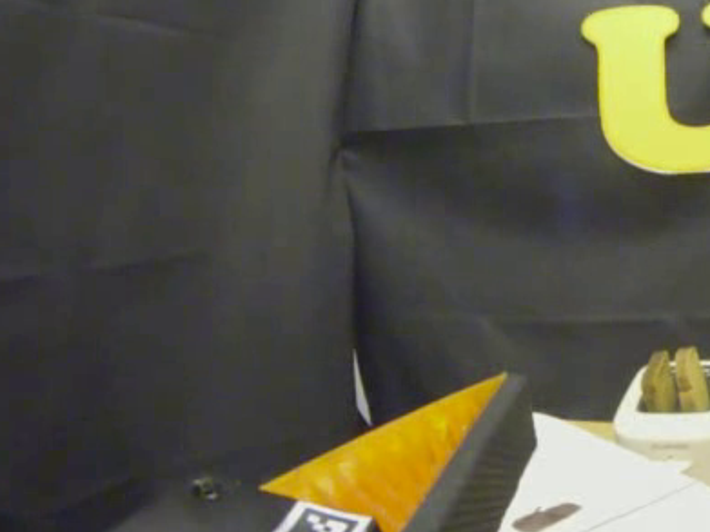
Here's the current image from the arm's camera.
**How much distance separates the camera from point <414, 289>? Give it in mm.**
1189mm

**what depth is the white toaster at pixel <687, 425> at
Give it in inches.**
21in

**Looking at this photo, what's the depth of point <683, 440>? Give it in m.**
0.51m

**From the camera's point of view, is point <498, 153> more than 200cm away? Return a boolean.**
false

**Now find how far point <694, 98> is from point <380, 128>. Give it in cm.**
65cm

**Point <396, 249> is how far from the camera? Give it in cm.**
120cm

